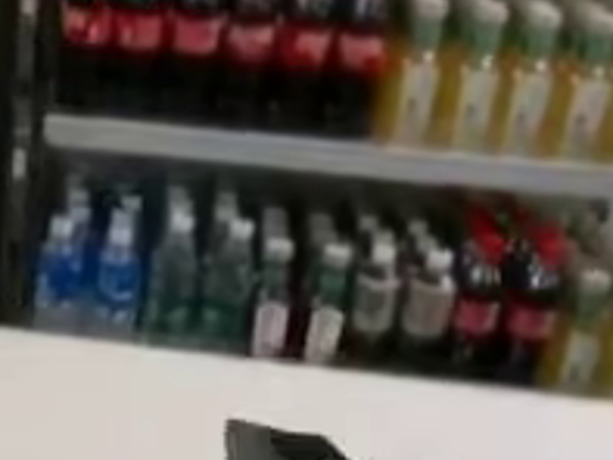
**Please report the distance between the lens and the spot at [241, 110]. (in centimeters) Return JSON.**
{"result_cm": 140.3}

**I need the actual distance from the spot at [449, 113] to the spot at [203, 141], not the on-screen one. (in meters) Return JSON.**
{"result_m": 0.322}

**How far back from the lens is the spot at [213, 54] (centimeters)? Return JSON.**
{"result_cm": 137.1}

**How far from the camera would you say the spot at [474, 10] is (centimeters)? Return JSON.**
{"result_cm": 140.4}

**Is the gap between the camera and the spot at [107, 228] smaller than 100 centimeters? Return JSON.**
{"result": false}

